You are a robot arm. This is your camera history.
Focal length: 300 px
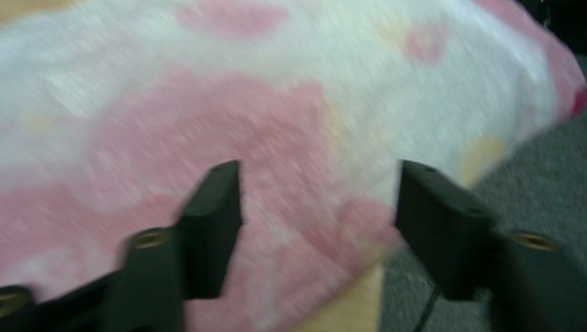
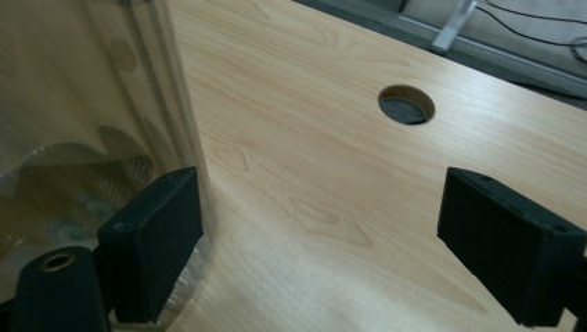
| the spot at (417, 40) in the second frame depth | 55.0 inches |
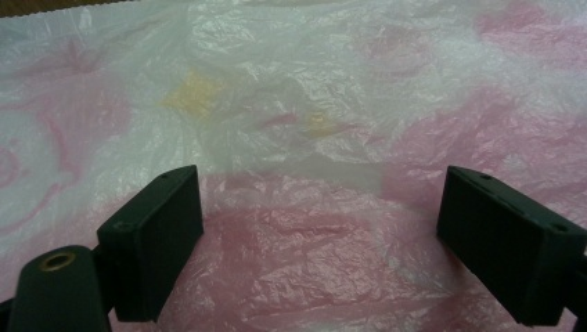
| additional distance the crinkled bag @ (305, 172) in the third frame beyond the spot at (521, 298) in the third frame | 2.0 inches |
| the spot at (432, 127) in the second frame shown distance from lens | 9.9 inches |
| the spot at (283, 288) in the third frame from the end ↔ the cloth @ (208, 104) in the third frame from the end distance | 4.1 inches |
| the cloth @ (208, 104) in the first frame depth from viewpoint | 6.5 inches |
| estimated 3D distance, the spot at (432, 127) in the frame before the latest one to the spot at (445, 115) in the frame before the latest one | 0.8 inches |
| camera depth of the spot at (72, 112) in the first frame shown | 6.3 inches |
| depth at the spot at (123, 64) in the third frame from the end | 6.9 inches |
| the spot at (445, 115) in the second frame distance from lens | 10.2 inches |
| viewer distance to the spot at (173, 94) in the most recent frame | 5.1 inches |
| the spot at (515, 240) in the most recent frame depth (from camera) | 2.5 inches |
